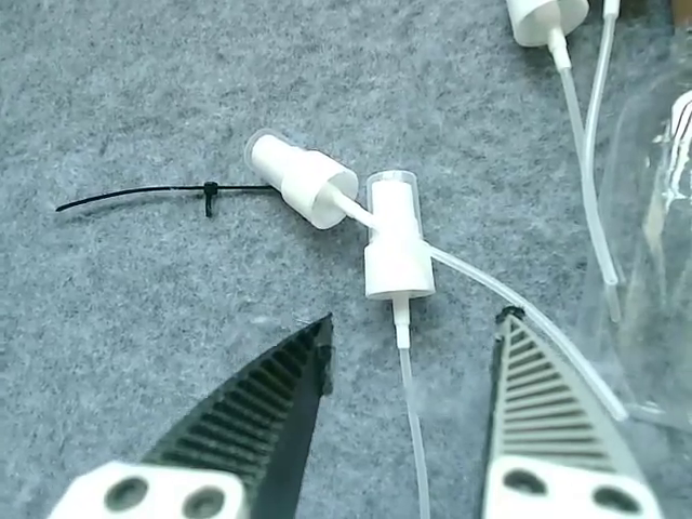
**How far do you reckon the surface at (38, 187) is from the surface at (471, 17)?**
Looks like 0.207 meters.

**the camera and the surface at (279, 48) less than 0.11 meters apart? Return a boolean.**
False

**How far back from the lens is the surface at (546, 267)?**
Roughly 0.162 meters.

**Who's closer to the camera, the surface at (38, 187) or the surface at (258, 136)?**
The surface at (258, 136) is the nearer one.

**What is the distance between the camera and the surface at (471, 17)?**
0.180 meters.

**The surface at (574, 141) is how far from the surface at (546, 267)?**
I'd say 0.044 meters.

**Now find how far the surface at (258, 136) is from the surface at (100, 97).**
Around 0.088 meters.

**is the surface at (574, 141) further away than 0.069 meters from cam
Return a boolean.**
True

